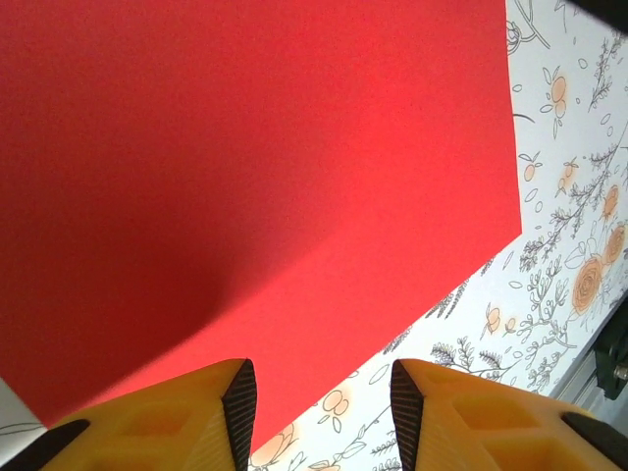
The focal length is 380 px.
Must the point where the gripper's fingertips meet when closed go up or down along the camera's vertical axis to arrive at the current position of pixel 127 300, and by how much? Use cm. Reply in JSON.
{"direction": "up", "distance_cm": 1.8}

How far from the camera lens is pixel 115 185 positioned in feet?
0.29

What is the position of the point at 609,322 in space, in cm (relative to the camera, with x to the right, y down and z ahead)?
(22.4, 6.6, 29.0)

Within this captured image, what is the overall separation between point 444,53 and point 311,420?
142mm

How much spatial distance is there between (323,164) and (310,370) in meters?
0.07

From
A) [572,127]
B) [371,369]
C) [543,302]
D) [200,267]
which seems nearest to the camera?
[200,267]

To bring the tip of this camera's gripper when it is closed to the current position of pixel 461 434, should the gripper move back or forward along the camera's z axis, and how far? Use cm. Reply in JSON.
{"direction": "back", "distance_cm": 3.5}

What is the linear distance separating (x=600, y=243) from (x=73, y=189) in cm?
29.3

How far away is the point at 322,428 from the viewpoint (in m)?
0.14

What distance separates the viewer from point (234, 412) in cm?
7.4

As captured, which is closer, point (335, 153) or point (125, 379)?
point (125, 379)

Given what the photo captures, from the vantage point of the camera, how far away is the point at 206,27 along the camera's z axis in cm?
9.2

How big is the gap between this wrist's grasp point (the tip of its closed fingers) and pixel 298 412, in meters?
0.05

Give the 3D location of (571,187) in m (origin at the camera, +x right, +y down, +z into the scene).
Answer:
(0.142, -0.027, 0.212)

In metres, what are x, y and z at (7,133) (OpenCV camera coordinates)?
(-0.063, -0.021, 0.076)

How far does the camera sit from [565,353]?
10.13 inches

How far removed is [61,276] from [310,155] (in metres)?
0.07

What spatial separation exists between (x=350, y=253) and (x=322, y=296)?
18 mm

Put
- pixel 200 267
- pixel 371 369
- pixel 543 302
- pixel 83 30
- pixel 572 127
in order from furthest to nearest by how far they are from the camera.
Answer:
pixel 543 302, pixel 572 127, pixel 371 369, pixel 200 267, pixel 83 30

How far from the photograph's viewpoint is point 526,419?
0.206 feet

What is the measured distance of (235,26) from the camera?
0.314 feet

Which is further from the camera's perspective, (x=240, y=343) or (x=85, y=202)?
(x=240, y=343)

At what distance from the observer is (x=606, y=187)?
23.8cm

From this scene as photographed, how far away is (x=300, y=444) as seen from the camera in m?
0.14

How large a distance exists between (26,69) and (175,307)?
6.2 cm

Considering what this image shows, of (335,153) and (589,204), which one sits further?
(589,204)

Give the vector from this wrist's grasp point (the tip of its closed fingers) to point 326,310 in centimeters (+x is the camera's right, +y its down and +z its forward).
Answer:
(0.1, -0.9, 3.8)
